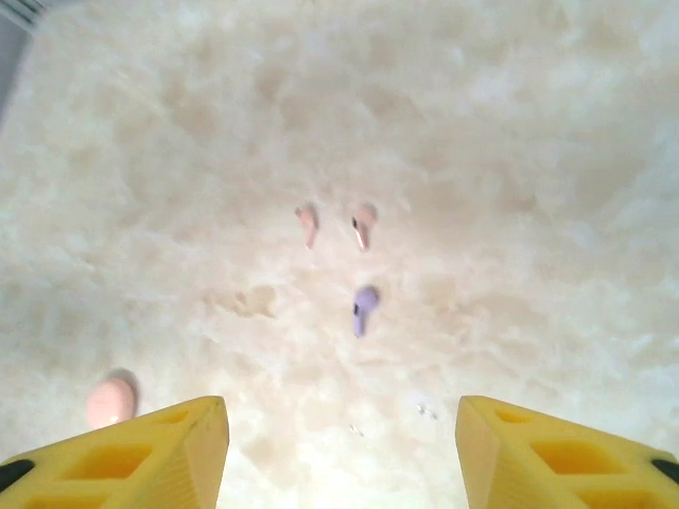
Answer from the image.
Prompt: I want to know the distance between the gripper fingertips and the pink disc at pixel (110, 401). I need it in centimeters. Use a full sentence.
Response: The Euclidean distance from the gripper fingertips to the pink disc at pixel (110, 401) is 34.5 cm.

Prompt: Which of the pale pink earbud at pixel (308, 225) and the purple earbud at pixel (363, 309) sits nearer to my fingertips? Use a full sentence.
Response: Of the pale pink earbud at pixel (308, 225) and the purple earbud at pixel (363, 309), the manipulator's fingertips sit nearer to the purple earbud.

